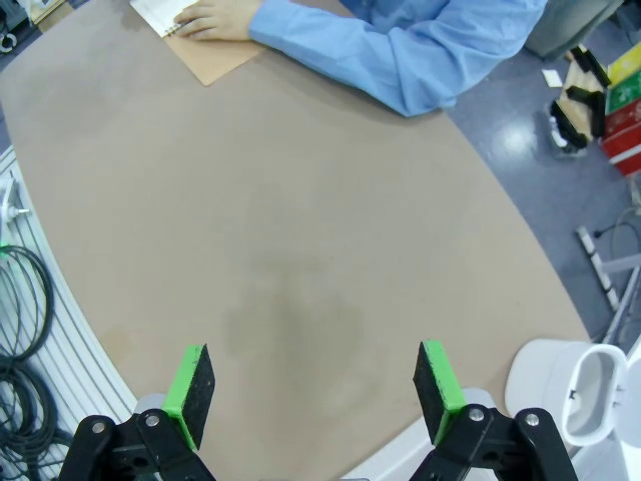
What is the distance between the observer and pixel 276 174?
0.47m

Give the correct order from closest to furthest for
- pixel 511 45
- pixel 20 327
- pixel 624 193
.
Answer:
pixel 511 45 < pixel 20 327 < pixel 624 193

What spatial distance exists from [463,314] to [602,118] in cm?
199.7

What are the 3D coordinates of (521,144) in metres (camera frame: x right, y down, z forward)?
(0.969, -0.509, 1.520)

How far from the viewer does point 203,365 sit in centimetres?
12.4

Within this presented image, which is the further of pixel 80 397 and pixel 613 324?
pixel 613 324

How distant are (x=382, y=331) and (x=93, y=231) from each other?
1.353ft

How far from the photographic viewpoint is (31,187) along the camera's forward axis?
1.415 ft

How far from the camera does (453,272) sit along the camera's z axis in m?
0.47

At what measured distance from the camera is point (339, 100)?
49.3cm

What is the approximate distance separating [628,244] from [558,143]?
0.80 meters

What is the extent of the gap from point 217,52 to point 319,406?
52.7 centimetres

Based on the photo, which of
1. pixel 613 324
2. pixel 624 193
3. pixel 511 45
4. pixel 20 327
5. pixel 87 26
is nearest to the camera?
pixel 511 45

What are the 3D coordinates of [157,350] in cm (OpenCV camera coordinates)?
(-20.8, 12.8, 42.4)

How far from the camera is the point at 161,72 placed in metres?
0.47

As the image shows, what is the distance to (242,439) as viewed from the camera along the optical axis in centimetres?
42.0

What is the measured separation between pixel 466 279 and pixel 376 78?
30.2 centimetres

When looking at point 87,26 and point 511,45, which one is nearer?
point 511,45

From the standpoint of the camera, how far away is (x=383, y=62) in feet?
1.44

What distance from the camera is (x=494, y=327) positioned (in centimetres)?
47.1

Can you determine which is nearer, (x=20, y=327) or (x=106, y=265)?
(x=106, y=265)

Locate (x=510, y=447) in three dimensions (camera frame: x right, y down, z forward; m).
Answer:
(0.053, 0.055, 0.081)

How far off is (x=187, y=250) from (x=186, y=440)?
375 millimetres
